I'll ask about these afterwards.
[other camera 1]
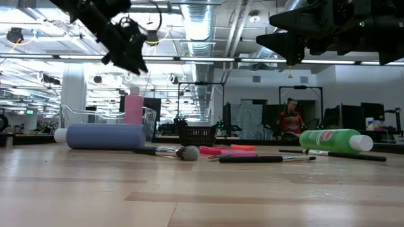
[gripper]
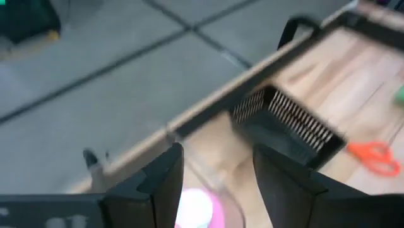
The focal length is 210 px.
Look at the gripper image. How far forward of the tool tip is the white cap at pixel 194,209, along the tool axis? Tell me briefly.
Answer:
About 119 mm, forward only.
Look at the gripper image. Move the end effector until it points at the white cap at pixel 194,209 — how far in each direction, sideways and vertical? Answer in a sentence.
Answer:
Go 23 mm left and 156 mm down.
